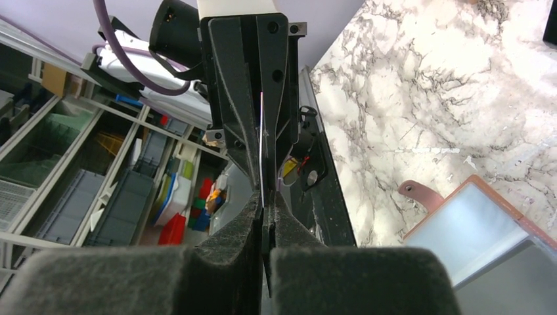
What's the depth of the point at (512, 35) in this frame?
(1) 925 mm
(2) 534 mm
(3) 1600 mm
(4) 309 mm
4
Is the point at (211, 46) farther from the camera than the point at (209, 181), or is it the other way around?
(1) the point at (209, 181)
(2) the point at (211, 46)
1
Depth of the point at (473, 239) from the viewer?
(1) 178 mm
(2) 256 mm
2
Work out how far the point at (209, 181) is from the point at (211, 46).
(1) 255 mm
(2) 1175 mm
(3) 2520 mm
(4) 548 mm
3
The point at (473, 239) to the point at (512, 35), how far?
(1) 230 mm
(2) 108 mm
1
Looking at this photo, what's the depth of the point at (247, 35)?
(1) 97 mm
(2) 50 mm
(3) 365 mm
(4) 188 mm
4
